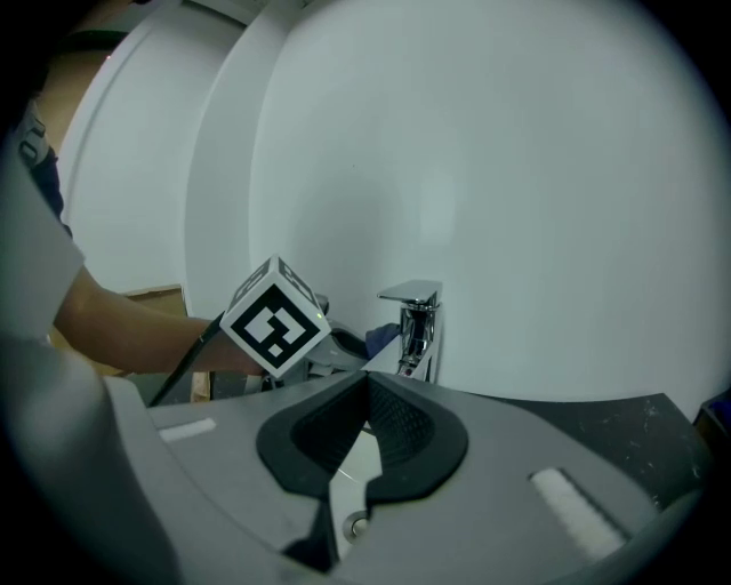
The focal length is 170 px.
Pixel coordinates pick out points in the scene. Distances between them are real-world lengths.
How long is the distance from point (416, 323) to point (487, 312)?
11.3 cm

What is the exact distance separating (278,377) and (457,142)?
0.358 m

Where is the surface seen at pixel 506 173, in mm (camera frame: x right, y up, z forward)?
(184, 156, 166)

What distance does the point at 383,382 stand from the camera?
0.091m

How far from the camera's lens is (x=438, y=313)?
0.186 m

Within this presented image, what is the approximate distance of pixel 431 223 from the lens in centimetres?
23.2

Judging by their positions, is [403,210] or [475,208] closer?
[475,208]

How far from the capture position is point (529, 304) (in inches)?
6.98

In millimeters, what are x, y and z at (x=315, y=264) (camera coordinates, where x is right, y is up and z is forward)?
(-109, 54, 349)

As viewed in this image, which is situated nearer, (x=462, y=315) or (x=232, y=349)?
(x=232, y=349)

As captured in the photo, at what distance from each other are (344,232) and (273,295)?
222 millimetres

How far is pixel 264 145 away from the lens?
391mm

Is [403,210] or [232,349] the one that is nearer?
[232,349]

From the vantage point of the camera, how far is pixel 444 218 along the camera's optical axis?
0.725 feet

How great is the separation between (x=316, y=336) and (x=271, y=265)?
0.209ft

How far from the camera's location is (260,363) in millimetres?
115

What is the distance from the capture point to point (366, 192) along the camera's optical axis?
272 millimetres
